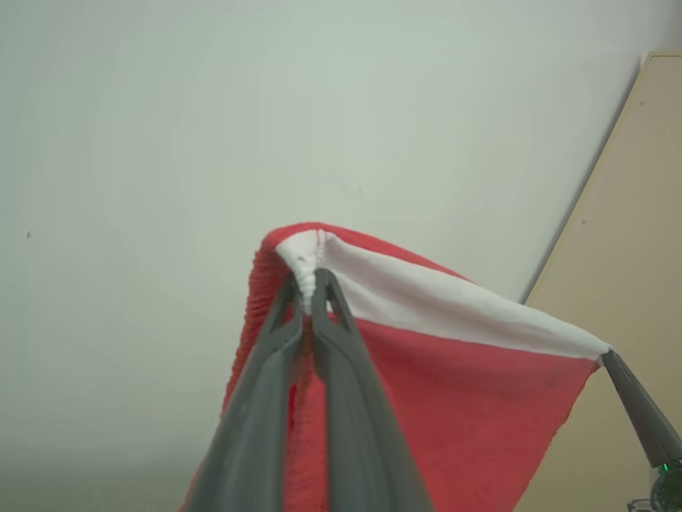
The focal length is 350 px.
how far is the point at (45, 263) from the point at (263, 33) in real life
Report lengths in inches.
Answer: 15.7 in
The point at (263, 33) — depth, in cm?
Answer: 41.5 cm
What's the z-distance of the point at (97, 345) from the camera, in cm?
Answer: 45.4 cm
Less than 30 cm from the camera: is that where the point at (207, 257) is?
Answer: no
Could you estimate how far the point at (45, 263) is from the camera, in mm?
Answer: 392 mm
